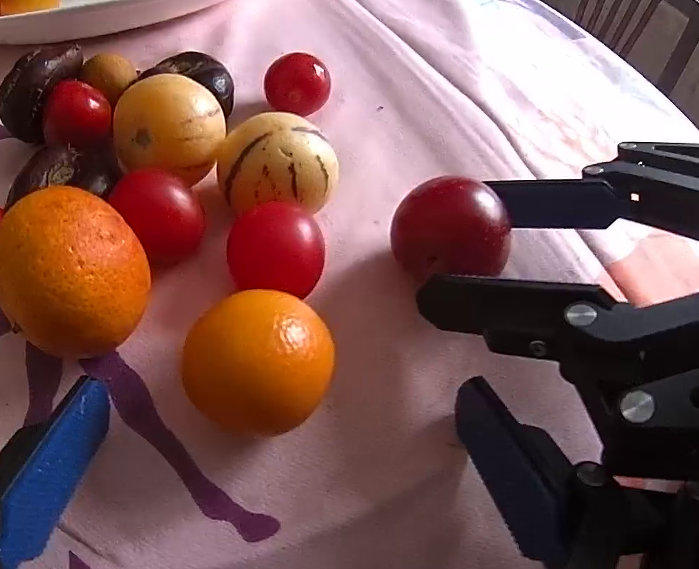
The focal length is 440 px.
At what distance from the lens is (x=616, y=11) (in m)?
0.610

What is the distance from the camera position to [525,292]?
10.3cm

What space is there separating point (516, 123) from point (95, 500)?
0.802ft

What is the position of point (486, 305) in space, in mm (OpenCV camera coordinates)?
(36, 6, 110)

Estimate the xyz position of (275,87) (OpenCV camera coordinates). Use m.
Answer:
(-0.029, -0.082, 0.167)

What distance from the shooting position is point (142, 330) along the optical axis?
11.8 centimetres

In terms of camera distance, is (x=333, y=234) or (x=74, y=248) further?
(x=333, y=234)

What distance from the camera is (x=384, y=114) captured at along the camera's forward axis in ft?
0.645

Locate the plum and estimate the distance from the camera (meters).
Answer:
[451,228], 0.124 meters

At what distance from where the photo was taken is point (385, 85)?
210mm

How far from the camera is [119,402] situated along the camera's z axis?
4.16 inches

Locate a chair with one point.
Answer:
(620, 0)

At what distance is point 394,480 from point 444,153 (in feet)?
0.452

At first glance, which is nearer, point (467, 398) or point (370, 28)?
point (467, 398)

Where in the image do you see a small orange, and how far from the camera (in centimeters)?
[257, 361], 8.9 centimeters

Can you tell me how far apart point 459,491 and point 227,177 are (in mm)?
116

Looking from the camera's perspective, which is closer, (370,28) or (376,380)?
(376,380)

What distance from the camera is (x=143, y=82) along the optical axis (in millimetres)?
126

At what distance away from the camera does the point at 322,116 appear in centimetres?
18.7

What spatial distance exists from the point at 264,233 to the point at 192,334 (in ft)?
0.121
